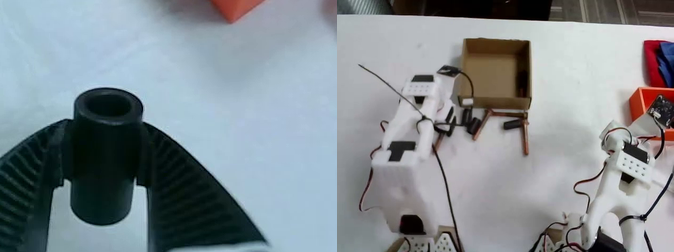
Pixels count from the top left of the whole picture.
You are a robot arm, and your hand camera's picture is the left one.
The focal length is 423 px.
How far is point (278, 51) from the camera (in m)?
0.18
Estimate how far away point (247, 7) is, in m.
0.18
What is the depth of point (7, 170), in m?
0.11
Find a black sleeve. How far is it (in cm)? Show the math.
Location: (107, 177)
Edges: (95, 225), (110, 88)
Apparent span = √((110 - 95)² + (225 - 88)²) = 138 px
Actual span ≈ 4.3 cm
Distance = focal length × actual span / apparent span = 423 × 4.3 / 138 = 13.2 cm
